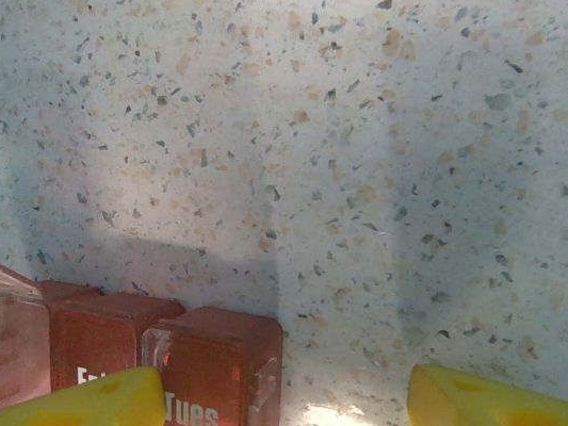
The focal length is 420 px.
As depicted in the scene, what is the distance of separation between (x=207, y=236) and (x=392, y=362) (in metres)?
0.06

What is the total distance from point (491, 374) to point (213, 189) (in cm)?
7.9

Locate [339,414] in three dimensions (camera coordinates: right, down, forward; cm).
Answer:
(1.4, 5.0, 10.1)

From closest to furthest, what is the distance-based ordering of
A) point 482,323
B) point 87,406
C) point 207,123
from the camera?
point 87,406
point 482,323
point 207,123

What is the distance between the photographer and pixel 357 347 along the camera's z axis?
0.325 ft

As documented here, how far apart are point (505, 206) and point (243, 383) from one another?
6.7cm

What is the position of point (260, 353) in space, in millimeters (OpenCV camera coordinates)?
(-5, 31, 92)

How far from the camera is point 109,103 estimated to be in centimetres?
12.2

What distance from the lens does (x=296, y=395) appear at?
0.10 meters

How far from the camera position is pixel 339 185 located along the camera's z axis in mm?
99

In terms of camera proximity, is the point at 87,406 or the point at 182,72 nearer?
the point at 87,406

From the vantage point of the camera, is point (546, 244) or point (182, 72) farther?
point (182, 72)

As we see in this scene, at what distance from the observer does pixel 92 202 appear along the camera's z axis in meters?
0.13

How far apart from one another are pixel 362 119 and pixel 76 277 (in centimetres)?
9.9

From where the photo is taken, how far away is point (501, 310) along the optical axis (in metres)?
0.09

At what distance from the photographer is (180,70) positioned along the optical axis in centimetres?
11.3

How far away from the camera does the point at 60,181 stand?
13.0cm
